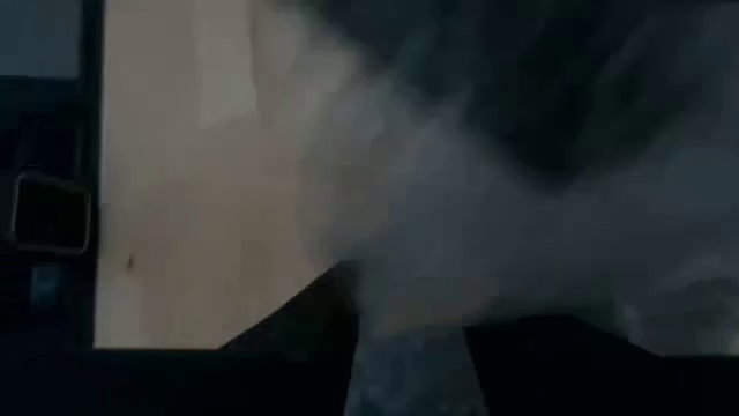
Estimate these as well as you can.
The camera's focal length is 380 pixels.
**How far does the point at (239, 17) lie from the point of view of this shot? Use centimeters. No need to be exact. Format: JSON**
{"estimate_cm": 28}

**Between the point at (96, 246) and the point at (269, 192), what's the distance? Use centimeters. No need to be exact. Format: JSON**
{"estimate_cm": 12}

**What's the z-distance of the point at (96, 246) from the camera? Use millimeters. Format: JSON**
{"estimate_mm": 243}

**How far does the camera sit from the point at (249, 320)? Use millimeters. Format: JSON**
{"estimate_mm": 217}

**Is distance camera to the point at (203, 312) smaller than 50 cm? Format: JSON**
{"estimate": true}

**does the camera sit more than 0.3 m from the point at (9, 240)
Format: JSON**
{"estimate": false}

